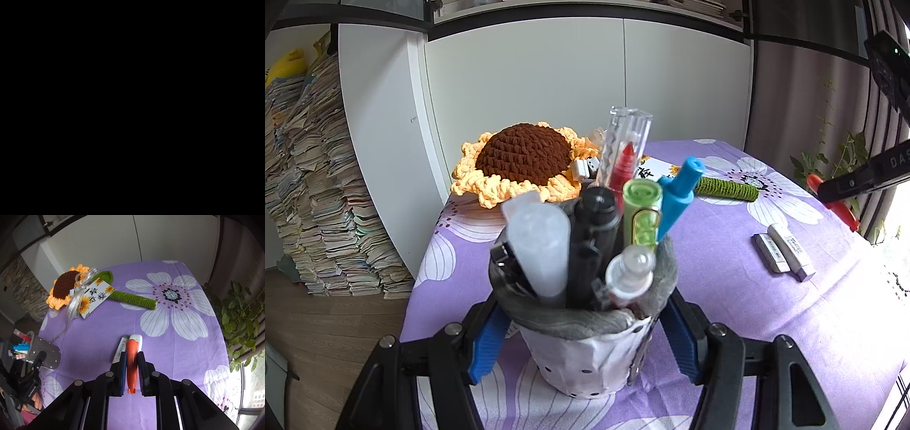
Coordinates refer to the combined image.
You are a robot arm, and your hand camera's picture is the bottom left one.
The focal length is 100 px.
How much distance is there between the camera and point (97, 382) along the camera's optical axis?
0.065 metres

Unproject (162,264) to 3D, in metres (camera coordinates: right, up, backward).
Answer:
(0.118, 0.246, -0.326)

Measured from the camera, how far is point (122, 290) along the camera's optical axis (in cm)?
28.2

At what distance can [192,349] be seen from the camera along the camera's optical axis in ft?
0.564

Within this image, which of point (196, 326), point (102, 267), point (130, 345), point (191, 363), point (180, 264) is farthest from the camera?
point (102, 267)

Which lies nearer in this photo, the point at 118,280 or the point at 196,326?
the point at 196,326

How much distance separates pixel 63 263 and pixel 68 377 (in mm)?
709

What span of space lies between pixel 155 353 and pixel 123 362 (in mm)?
104

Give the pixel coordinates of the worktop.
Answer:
(115, 321)

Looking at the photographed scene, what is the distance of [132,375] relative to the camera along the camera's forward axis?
0.355ft

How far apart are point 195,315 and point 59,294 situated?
413mm

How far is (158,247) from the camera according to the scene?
1.450 feet

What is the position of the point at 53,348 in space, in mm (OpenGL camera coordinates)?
(-199, -51, -202)

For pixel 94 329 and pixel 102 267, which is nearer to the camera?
pixel 94 329

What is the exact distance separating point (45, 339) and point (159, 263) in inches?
20.04

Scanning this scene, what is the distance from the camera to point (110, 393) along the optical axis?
0.211 feet

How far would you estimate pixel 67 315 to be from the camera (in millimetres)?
229

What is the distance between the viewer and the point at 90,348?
213 mm
